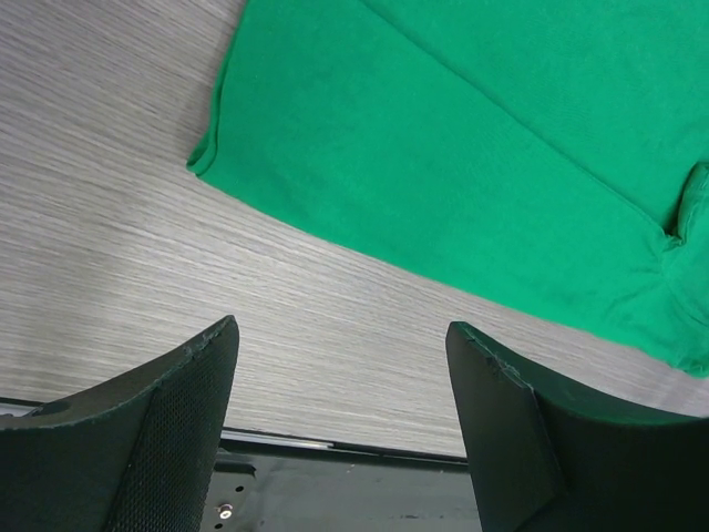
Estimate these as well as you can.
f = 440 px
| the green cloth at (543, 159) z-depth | 297 mm |
